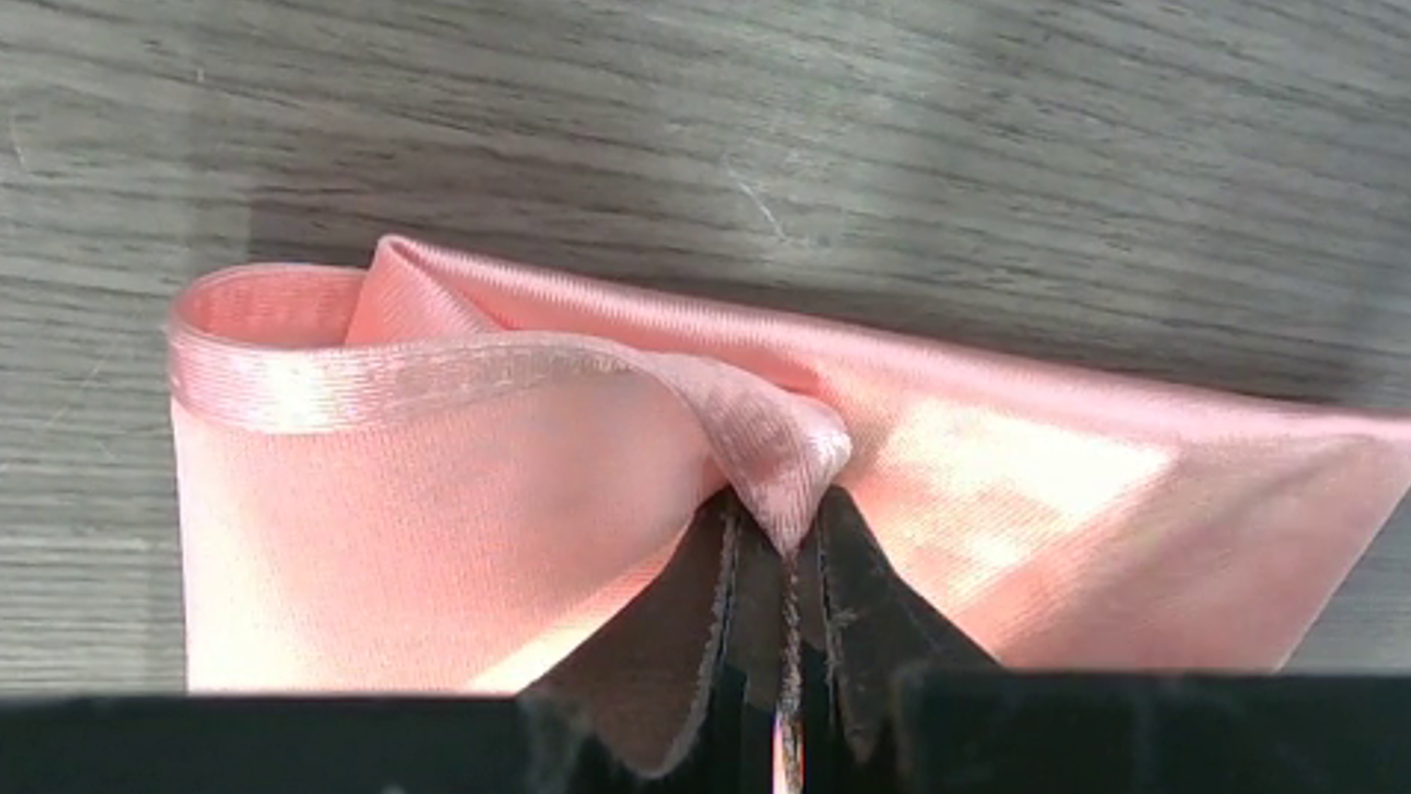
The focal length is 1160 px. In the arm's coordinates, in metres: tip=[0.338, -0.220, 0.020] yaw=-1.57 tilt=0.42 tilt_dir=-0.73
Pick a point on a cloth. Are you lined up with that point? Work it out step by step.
Cloth: pixel (447, 456)
Going straight down, the gripper lands at: (768, 477)
Gap right in the image: about -0.039 m
Gap up in the image: about 0.017 m
Image right, in the arm's axes = (cos(yaw), sin(yaw)) = (cos(-1.57), sin(-1.57)) = (0.001, -1.000)
Image up, in the arm's axes = (-sin(yaw), cos(yaw)) = (1.000, 0.001)
Move = gap right * image right + gap up * image up = -0.039 * (0.001, -1.000) + 0.017 * (1.000, 0.001) = (0.017, 0.039) m
New position = tip + move = (0.338, -0.220) + (0.017, 0.039) = (0.355, -0.181) m
Length of the move = sqrt(0.017^2 + 0.039^2) = 0.043 m
Lined up (within 0.02 m)? 0.043 >= 0.02, so no
